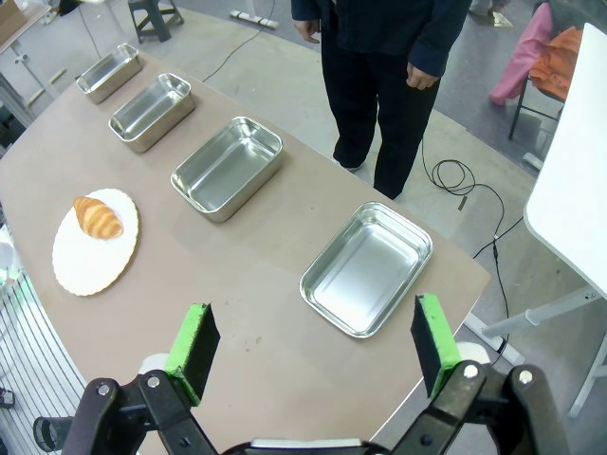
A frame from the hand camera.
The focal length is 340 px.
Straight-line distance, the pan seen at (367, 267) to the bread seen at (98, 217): 49.8 cm.
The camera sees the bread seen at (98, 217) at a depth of 57.0 cm.
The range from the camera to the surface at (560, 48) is 112.0 cm.
